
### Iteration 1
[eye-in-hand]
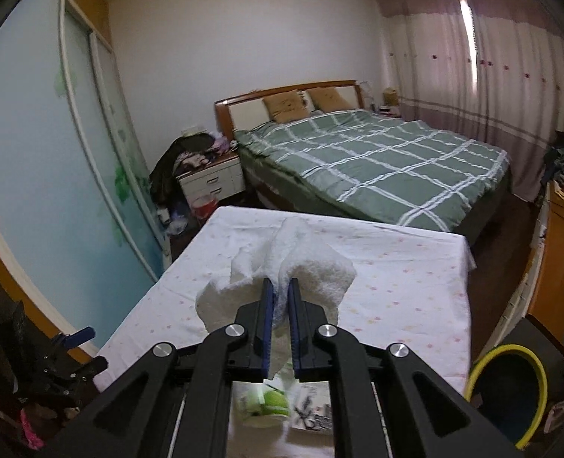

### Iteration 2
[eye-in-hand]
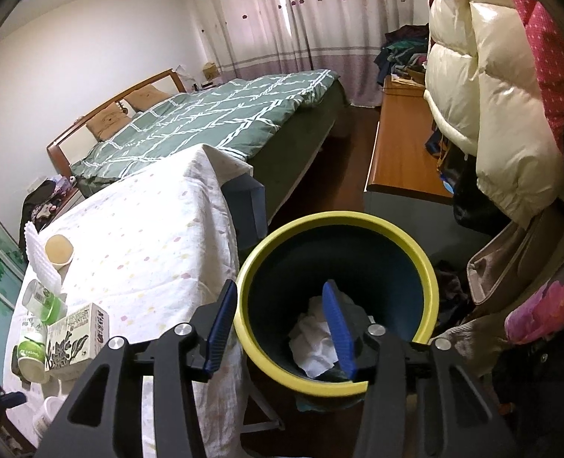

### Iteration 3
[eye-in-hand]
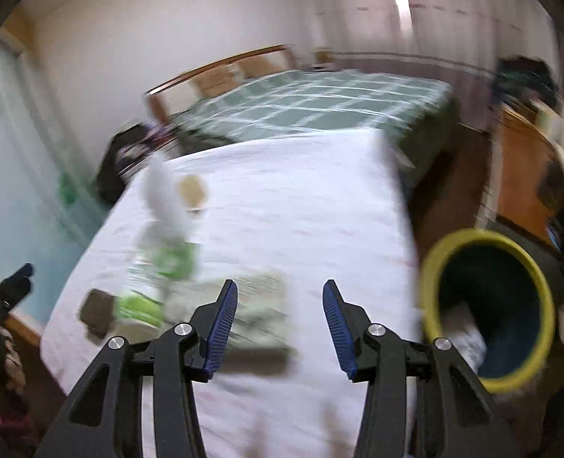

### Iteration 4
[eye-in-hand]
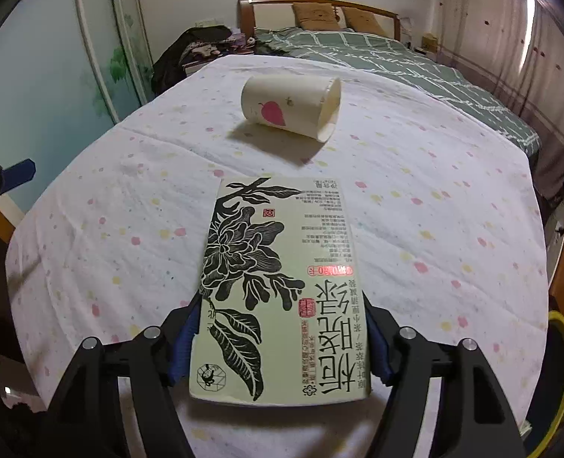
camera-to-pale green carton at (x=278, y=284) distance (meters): 0.09
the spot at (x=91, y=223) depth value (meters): 0.16
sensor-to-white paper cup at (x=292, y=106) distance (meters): 0.18
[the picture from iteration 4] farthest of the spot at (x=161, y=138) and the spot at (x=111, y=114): spot at (x=111, y=114)
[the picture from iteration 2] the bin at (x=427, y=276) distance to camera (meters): 0.22
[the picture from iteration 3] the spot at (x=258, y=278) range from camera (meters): 0.20
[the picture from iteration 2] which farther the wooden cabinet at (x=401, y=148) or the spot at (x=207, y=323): wooden cabinet at (x=401, y=148)
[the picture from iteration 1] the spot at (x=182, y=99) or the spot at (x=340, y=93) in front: spot at (x=182, y=99)
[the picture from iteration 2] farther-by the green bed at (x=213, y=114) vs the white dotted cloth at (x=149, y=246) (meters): 1.03
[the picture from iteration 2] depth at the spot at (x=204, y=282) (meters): 0.24
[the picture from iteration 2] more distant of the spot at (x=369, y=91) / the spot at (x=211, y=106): spot at (x=369, y=91)
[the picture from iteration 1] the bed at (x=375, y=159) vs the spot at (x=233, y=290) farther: bed at (x=375, y=159)
